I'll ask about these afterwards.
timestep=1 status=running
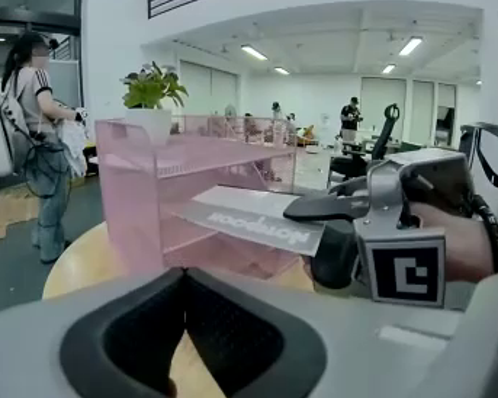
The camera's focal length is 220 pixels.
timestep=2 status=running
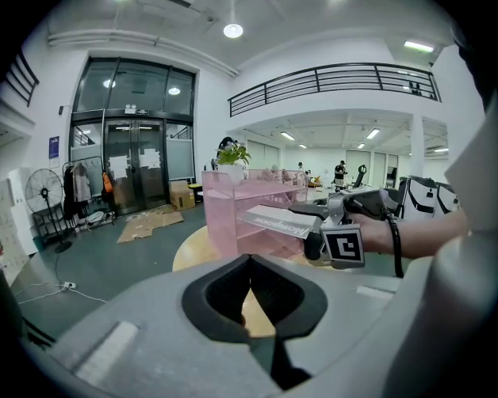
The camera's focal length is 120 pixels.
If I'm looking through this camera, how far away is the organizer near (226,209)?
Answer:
0.25m.
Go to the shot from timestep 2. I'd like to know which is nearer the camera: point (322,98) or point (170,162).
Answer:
Point (322,98).
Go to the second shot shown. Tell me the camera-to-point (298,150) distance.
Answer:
6.69m.
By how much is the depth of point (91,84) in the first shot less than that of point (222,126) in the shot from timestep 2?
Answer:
1.21m.
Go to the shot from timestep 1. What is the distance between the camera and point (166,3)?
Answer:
2.79m.
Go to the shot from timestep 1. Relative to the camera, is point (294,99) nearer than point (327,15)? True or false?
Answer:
False.
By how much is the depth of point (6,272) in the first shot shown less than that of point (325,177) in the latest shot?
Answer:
5.32m.
